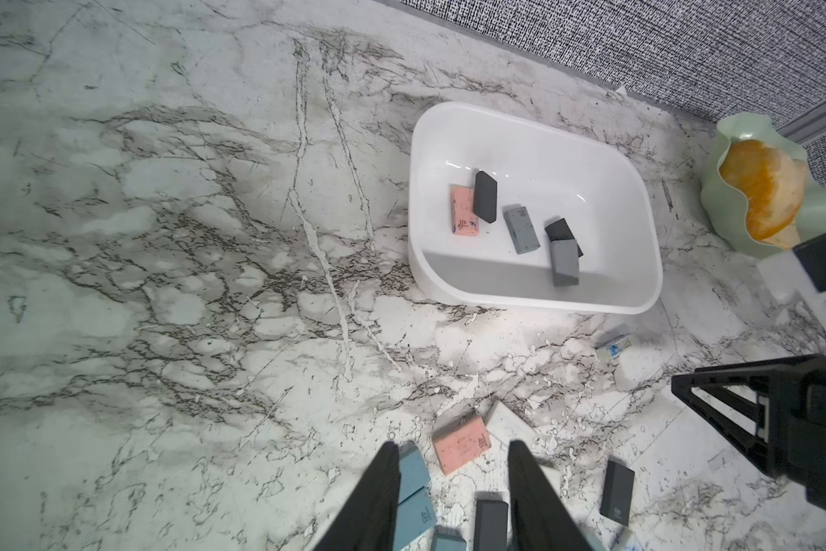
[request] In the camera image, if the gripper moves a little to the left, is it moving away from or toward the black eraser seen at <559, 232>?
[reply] away from
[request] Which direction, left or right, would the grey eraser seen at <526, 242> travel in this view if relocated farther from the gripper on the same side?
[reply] right
